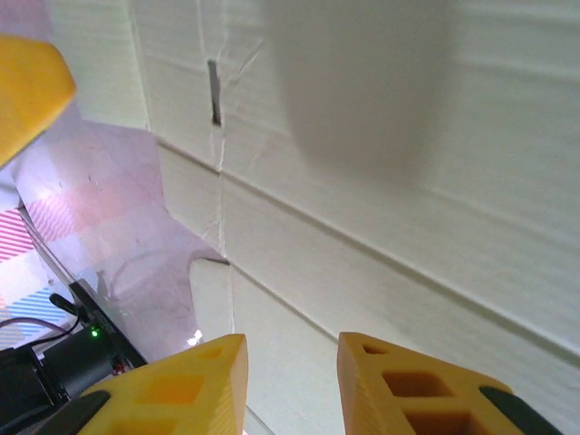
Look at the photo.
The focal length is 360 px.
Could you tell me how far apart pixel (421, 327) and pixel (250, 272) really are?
Between pixel (421, 327) and pixel (250, 272), the distance is 7.1 centimeters.
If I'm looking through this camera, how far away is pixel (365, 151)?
Pixel (365, 151) has a depth from the camera of 8.4 centimeters.
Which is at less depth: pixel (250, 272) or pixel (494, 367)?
When pixel (250, 272) and pixel (494, 367) are compared by distance to the camera, the closer is pixel (494, 367).
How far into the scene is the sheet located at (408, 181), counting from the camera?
From where the picture was taken, the sheet located at (408, 181) is about 7.9 centimeters away.
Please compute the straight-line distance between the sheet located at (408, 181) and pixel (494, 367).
The vector from the sheet located at (408, 181) to pixel (494, 367) has a length of 4.9 centimeters.
